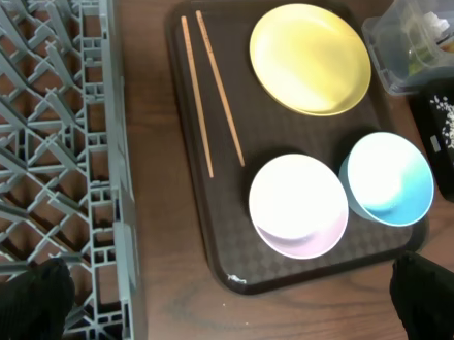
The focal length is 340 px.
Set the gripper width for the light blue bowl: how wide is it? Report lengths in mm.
Around 122 millimeters
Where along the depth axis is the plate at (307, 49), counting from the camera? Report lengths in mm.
Around 502 millimeters
